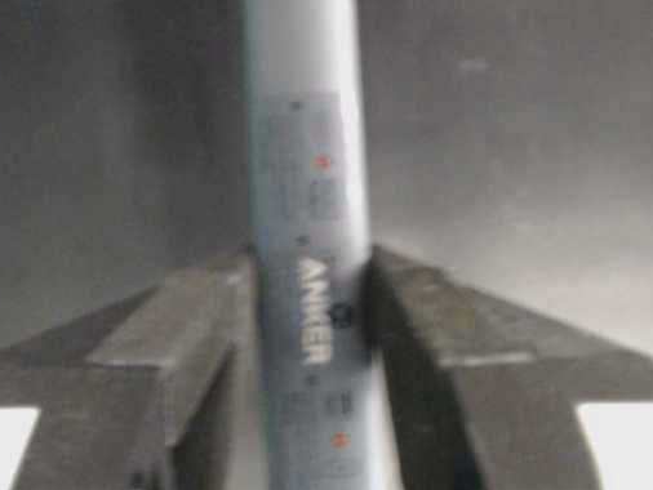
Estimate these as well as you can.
Question: I'd like the distance from the camera to the hub at x=306, y=240. (Unit: mm) Tell me briefly.
Answer: 154 mm, roughly.

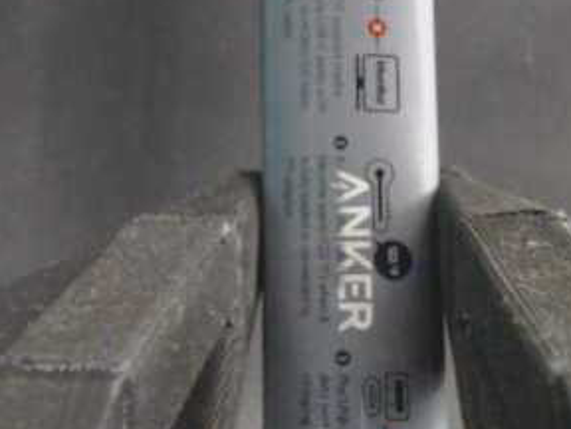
Question: I'd like the distance from the camera to point x=38, y=324. (Unit: mm) Tell me briefly.
Answer: 103 mm, roughly.

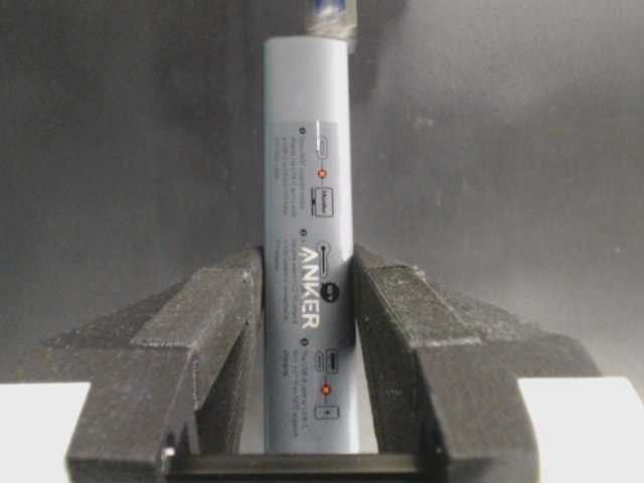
Question: I'd like the distance from the camera to the hub at x=307, y=201. (Unit: mm) Tell me briefly.
Answer: 156 mm, roughly.

